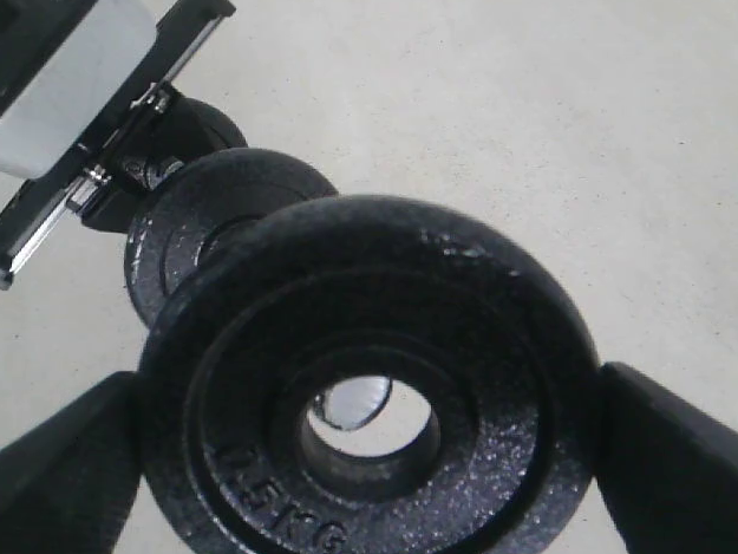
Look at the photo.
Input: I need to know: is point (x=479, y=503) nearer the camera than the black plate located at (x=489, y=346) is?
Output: yes
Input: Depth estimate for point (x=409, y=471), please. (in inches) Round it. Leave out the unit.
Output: 3
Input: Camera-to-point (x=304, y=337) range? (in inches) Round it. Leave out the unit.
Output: 4
